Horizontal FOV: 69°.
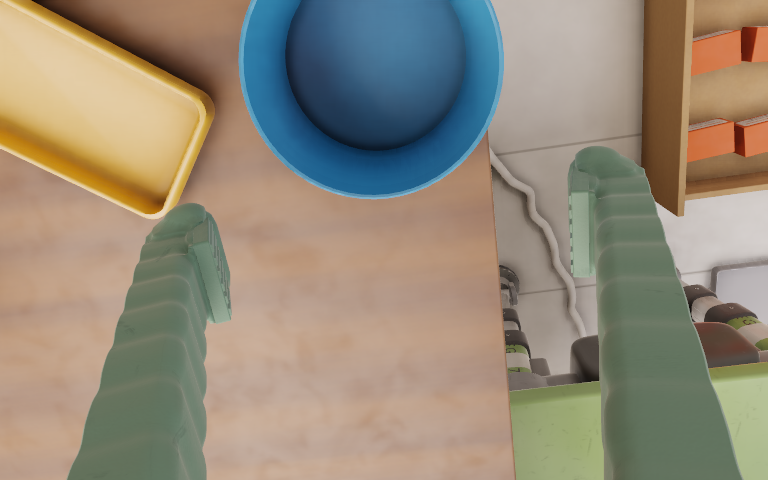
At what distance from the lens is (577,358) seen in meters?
0.741

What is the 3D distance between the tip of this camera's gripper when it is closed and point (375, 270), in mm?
89

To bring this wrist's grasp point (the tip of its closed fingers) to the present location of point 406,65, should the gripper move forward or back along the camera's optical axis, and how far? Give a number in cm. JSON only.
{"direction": "forward", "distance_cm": 3.5}

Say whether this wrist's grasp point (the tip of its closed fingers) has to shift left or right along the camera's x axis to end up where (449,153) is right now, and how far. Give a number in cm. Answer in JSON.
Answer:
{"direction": "right", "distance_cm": 2.4}

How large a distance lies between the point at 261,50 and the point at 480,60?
92 millimetres

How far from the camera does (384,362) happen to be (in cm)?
34.1

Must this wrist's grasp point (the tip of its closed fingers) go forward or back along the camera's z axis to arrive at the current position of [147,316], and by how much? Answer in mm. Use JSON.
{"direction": "back", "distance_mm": 84}

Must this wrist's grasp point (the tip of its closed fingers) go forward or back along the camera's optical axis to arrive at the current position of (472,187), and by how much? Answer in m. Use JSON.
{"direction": "forward", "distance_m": 0.066}

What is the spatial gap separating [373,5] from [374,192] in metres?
0.093

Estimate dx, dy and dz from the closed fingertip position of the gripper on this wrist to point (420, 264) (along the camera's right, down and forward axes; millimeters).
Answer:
(17, 22, 83)

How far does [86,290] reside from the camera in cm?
32.5

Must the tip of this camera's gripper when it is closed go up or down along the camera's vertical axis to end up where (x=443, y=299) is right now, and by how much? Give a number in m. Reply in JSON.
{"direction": "down", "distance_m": 0.042}

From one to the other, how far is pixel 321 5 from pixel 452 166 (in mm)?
104

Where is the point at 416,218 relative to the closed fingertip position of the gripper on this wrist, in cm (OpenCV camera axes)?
(1.4, -0.4, 7.3)

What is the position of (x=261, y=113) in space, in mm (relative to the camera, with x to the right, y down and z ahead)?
(-49, -51, 225)

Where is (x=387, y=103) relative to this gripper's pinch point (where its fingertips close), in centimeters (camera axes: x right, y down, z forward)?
(-0.2, -5.9, 4.2)

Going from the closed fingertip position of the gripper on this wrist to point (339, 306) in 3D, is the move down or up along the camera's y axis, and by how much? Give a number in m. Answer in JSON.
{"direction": "down", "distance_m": 0.047}

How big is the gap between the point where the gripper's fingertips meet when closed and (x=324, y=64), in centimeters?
9.0

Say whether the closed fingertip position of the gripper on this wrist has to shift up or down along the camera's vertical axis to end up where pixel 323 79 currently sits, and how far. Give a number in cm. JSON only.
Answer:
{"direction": "up", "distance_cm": 7.0}

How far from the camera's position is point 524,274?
3.761 ft
